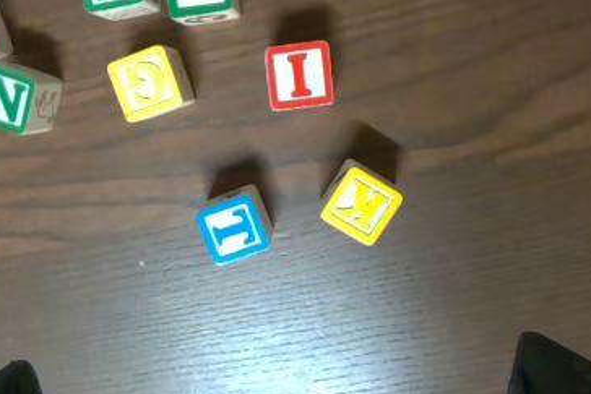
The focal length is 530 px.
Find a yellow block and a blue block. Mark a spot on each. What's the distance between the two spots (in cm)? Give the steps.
Yellow block: at (364, 203), depth ~ 25.8 cm
Blue block: at (234, 231), depth ~ 26.7 cm
Gap in the image plane ~ 6.5 cm
Depth gap = 26.7 - 25.8 = 0.9 cm
Straight-line distance = sqrt(gap in the image plane**2 + depth gap**2) = sqrt(6.5**2 + 0.9**2) = 6.6 cm
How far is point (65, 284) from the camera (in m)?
0.316
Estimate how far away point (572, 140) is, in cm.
27.3
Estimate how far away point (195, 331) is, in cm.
31.4
